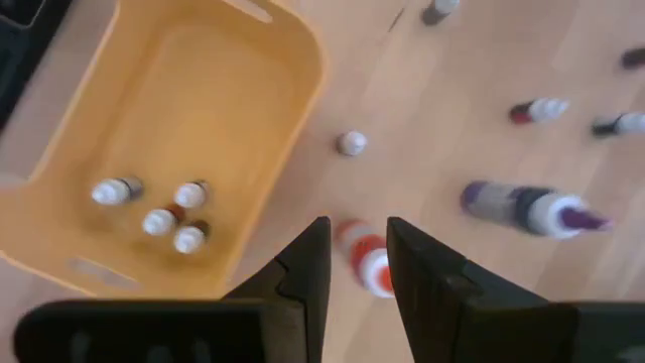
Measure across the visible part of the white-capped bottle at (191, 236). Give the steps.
True size ≈ 1.9 cm
Opposite edges: (182, 227), (201, 246)
Size in the image = sqrt((201 - 182)^2 + (246 - 227)^2) = 27 px
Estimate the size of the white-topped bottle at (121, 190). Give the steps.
True size ≈ 3.7 cm
Opposite edges: (91, 193), (142, 189)
Size in the image = sqrt((142 - 91)^2 + (193 - 189)^2) = 51 px
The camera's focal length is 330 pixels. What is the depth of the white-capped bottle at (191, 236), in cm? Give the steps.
Depth = focal length * true size / size in the image = 330 * 1.9 / 27 = 23.2 cm
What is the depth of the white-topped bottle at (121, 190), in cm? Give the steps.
Depth = focal length * true size / size in the image = 330 * 3.7 / 51 = 23.9 cm
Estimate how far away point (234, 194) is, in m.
0.269
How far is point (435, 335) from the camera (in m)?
0.066
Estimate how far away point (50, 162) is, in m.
0.212
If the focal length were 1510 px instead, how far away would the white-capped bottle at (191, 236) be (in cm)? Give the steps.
Depth = focal length * true size / size in the image = 1510 * 1.9 / 27 = 106.3 cm
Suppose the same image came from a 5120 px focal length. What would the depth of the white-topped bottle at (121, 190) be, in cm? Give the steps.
Depth = focal length * true size / size in the image = 5120 * 3.7 / 51 = 371.5 cm
